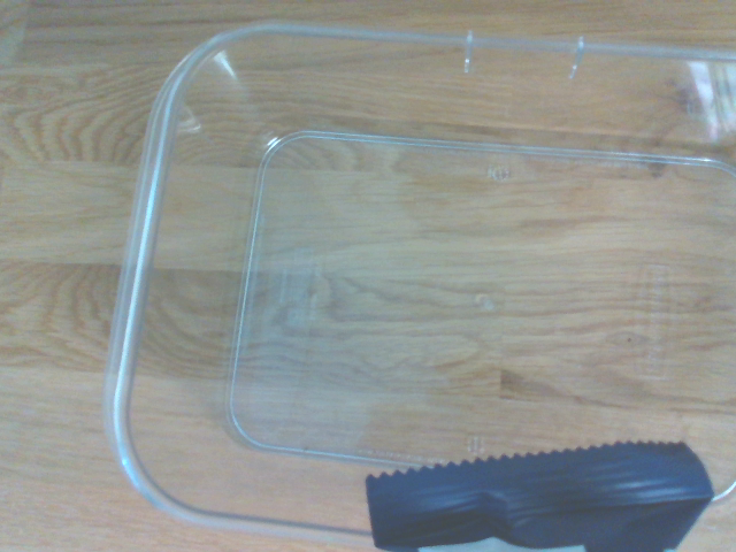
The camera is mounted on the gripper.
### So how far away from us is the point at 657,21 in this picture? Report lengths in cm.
About 33.7 centimeters

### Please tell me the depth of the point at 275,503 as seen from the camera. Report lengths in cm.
About 32.1 centimeters

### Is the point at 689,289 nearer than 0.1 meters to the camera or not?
No

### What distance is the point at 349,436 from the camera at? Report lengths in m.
About 0.322 meters

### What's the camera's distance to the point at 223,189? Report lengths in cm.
About 34.5 centimeters

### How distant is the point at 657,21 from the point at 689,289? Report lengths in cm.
About 13.0 centimeters

